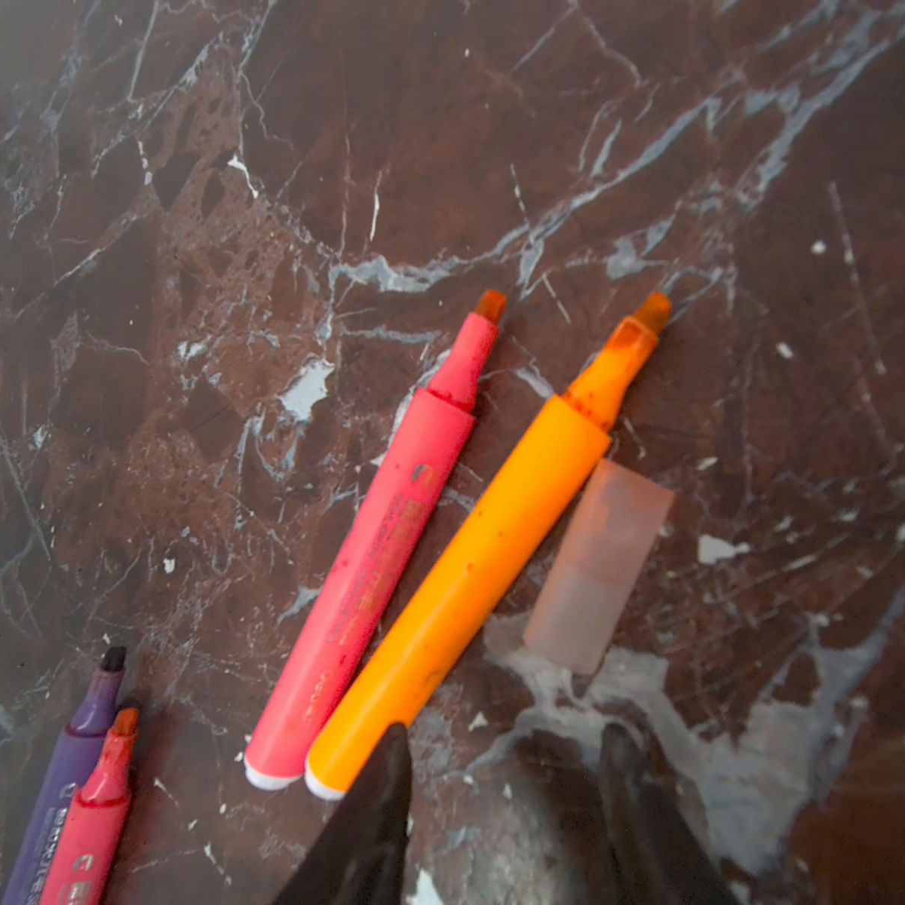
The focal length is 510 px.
Q: If a detector's box slid from the red pen at (102, 802) onto the orange pen at (564, 444) by mistake, did it slide right or left?
A: Right
Q: If someone said the camera shows the red pen at (102, 802) on the gripper's right, would you disagree or agree?
A: Disagree
Q: Should the operator aim the camera further right or left to push the pen cap at (619, 516) out of the frame sooner?
A: Left
Q: Sweeping a sheet leftward across the whole view, which ends up covered first: the pen cap at (619, 516) or the pink pen at (434, 431)?
A: The pen cap
